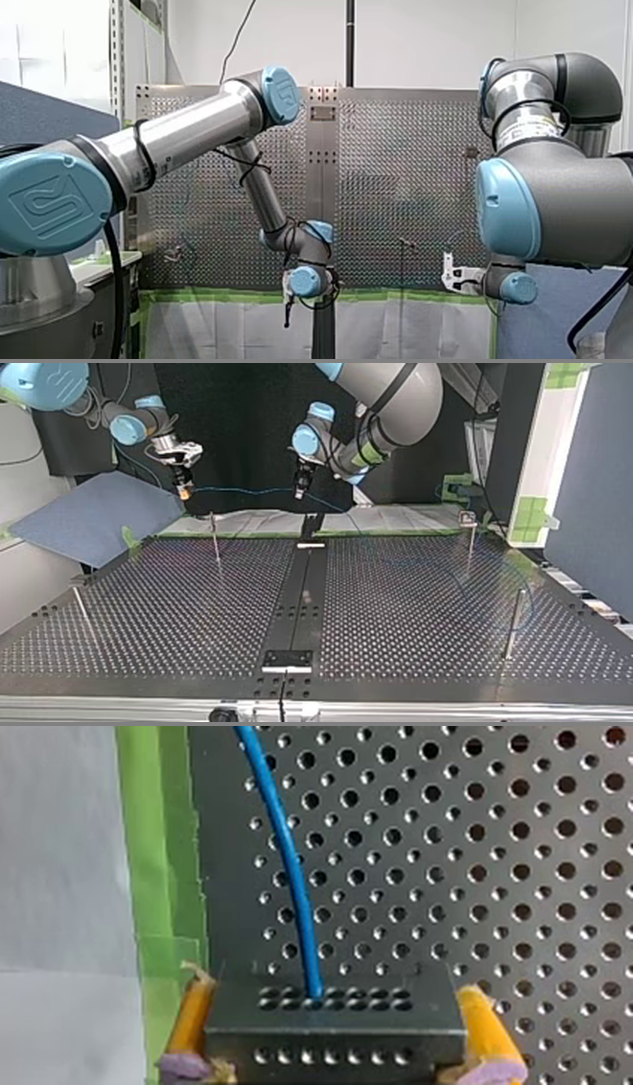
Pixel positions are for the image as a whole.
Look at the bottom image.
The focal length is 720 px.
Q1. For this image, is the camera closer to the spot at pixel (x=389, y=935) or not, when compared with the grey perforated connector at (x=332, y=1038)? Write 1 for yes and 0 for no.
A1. 0

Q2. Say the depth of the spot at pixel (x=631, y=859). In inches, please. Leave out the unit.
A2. 12.9

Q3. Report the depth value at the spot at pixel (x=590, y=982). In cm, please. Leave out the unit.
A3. 35.0

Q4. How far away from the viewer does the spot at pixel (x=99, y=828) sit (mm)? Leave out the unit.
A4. 397

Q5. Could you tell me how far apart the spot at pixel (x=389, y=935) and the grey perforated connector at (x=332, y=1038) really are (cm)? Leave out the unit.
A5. 25.7

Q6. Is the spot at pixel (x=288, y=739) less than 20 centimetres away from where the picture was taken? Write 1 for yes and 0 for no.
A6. 0

